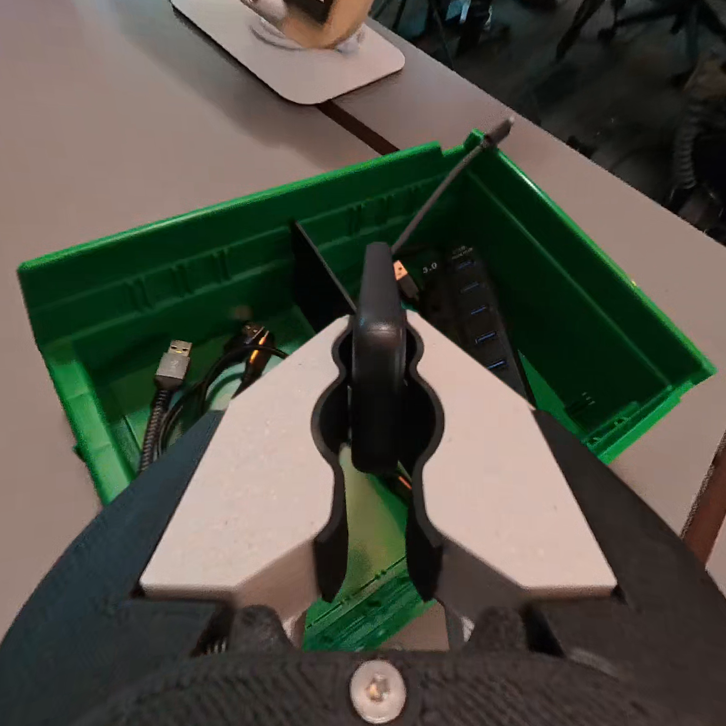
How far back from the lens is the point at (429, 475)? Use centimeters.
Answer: Approx. 7.9cm
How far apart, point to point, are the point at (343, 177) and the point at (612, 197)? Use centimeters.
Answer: Approx. 32.7cm
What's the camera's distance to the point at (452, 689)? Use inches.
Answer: Approx. 2.0in
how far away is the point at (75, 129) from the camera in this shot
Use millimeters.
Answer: Approx. 404mm
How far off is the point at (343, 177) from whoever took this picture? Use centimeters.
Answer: Approx. 28.0cm
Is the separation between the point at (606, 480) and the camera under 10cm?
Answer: Yep
